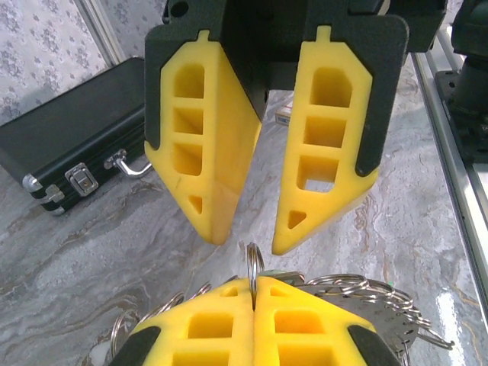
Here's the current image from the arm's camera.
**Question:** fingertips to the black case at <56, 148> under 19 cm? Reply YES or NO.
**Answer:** NO

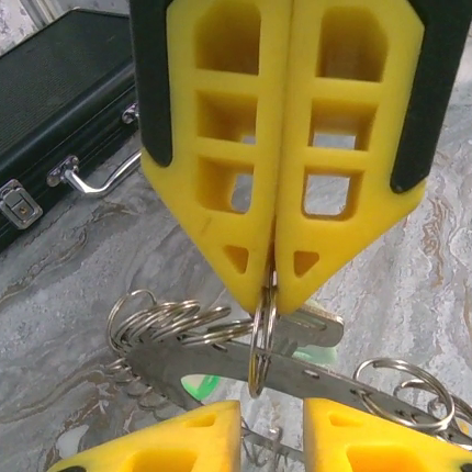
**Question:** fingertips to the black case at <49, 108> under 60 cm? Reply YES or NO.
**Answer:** YES

